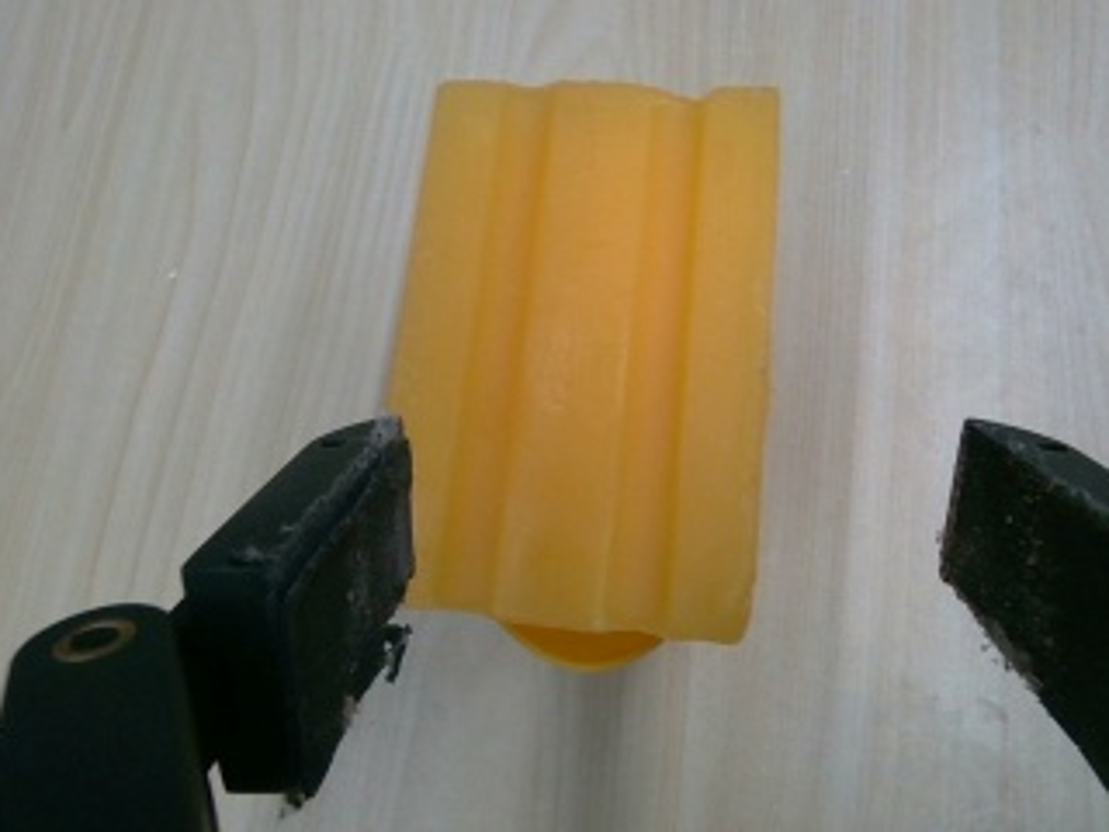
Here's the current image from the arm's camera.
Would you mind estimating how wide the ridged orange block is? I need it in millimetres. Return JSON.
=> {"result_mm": 69}
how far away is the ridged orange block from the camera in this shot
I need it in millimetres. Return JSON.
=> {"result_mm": 137}
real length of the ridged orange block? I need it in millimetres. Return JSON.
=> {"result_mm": 117}
